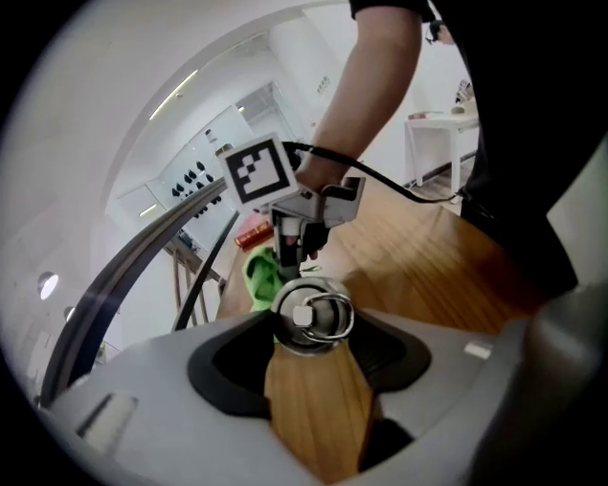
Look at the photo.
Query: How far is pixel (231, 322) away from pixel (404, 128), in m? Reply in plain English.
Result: As the crow flies, pixel (231, 322) to pixel (404, 128) is 2.107 meters.
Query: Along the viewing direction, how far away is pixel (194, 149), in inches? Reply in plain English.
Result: In this image, the depth of pixel (194, 149) is roughly 92.3 inches.
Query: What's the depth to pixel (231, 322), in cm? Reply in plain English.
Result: The distance from the camera to pixel (231, 322) is 6.2 centimeters.
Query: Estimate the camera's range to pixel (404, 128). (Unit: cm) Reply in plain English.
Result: Pixel (404, 128) sits 117.0 centimeters from the camera.
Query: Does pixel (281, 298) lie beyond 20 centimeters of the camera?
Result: No.
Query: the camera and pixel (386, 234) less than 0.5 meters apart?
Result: Yes.
